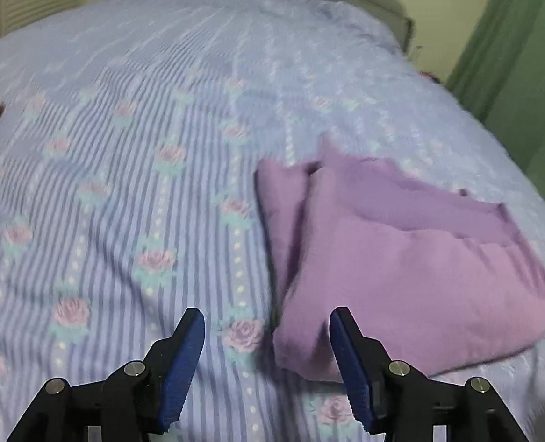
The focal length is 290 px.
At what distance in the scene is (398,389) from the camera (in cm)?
6.7

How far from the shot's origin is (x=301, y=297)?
0.138 m

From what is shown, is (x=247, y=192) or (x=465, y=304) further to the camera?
(x=247, y=192)

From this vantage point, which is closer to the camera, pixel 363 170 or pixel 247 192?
pixel 247 192

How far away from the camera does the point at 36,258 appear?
4.94 inches

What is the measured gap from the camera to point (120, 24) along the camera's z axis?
44.9 cm

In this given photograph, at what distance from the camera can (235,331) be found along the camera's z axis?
14.7cm

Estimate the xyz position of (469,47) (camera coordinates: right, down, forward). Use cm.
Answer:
(152.4, -138.4, 153.8)

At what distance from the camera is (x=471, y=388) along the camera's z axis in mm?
60

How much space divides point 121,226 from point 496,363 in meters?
0.311

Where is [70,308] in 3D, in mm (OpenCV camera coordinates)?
(-109, 45, 122)

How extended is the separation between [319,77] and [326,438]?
1.447 feet

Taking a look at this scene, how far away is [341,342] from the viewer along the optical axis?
101 millimetres

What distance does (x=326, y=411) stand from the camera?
0.128 metres

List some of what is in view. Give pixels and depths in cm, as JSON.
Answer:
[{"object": "bed", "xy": [121, 204], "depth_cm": 17.3}, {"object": "purple garment", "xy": [406, 270], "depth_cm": 16.3}]

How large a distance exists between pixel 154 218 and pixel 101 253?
0.041 meters

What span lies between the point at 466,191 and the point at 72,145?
0.452m

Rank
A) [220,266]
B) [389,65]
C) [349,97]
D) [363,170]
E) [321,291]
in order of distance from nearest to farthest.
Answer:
[321,291]
[220,266]
[363,170]
[349,97]
[389,65]
